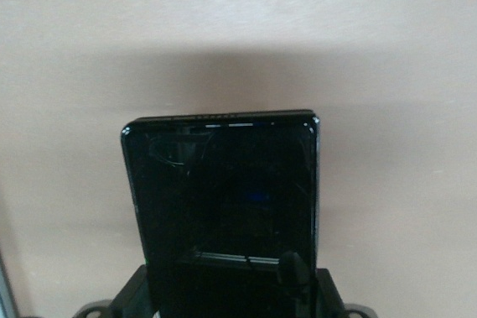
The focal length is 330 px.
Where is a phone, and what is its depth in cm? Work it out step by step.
Location: (224, 185)
Edge pixels: (141, 235), (316, 235)
Size in pixels = 316 - 141 = 175 px
True size ~ 6.9 cm
Distance = focal length * true size / size in pixels = 330 * 6.9 / 175 = 13.0 cm
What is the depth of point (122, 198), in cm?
19.7
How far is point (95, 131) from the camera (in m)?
0.184
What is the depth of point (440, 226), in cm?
20.3
